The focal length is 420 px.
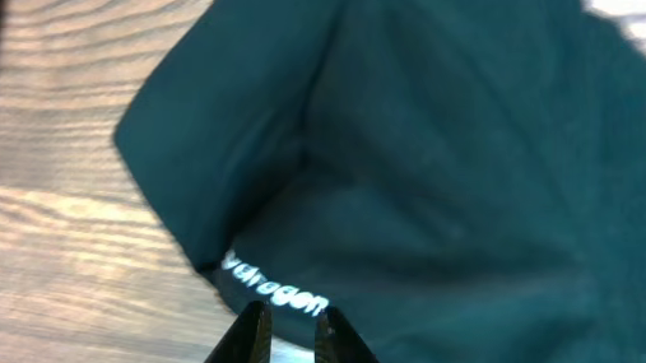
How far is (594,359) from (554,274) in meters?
0.046

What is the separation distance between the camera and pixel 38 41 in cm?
19.5

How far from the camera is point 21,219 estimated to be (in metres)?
0.203

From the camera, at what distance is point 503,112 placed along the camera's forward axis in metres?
0.193

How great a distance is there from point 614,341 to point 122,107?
262mm

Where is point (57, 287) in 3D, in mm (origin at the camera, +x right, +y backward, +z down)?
(-138, -206, 55)

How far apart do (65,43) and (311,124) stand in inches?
5.07

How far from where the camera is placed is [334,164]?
0.652ft

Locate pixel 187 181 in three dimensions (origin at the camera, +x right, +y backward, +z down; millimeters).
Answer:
(-65, -194, 0)

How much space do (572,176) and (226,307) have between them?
17.7 centimetres

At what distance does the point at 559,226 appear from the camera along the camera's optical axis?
0.652 feet

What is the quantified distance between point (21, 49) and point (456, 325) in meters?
0.253

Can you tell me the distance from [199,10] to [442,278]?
17.2 cm

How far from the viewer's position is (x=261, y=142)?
19.3 cm

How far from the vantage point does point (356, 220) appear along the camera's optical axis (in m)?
0.197

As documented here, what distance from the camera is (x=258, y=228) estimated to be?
0.651 ft

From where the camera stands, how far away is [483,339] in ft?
0.668

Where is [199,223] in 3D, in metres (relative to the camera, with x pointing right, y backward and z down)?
(-0.059, -0.195, 0.020)
